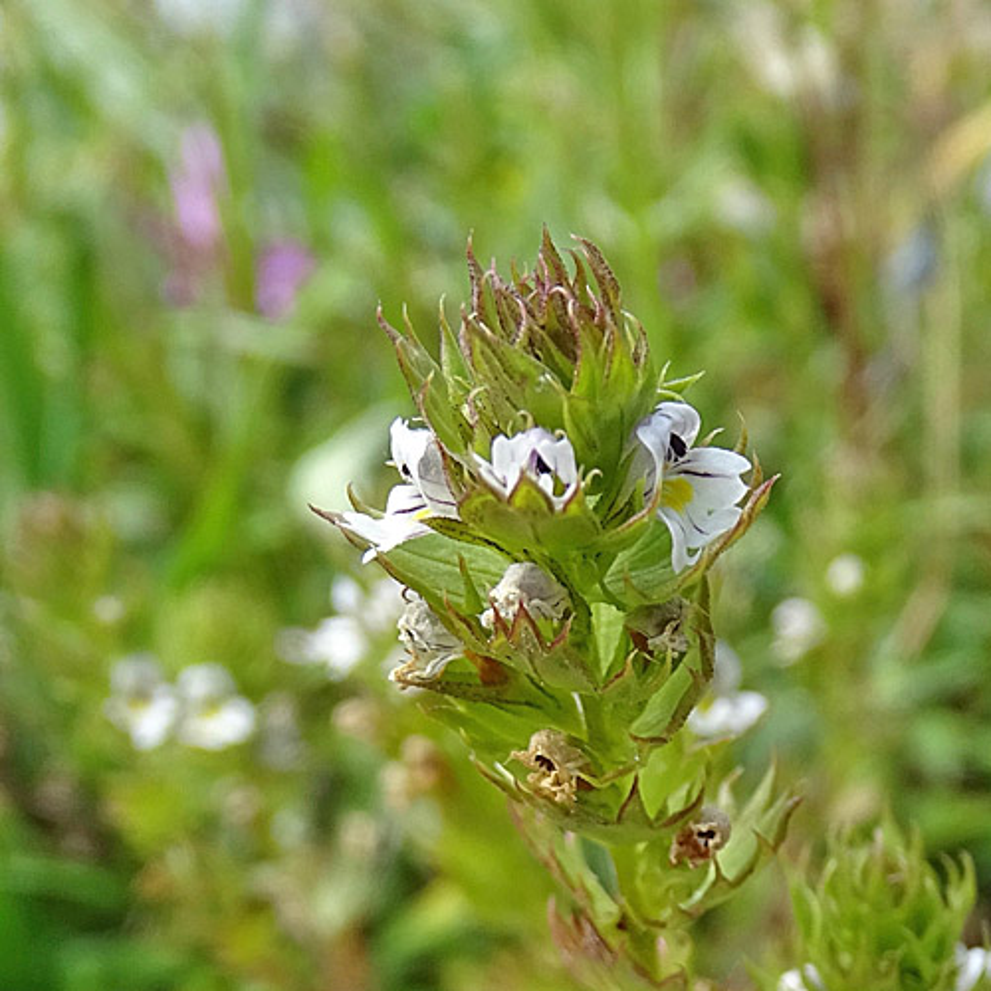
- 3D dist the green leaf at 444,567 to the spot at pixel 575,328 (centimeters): 1.7
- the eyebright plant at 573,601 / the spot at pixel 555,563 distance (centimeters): 0.2
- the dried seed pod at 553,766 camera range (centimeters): 10.8
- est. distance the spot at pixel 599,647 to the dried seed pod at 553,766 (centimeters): 0.8
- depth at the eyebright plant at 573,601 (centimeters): 10.7
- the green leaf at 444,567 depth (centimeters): 10.9
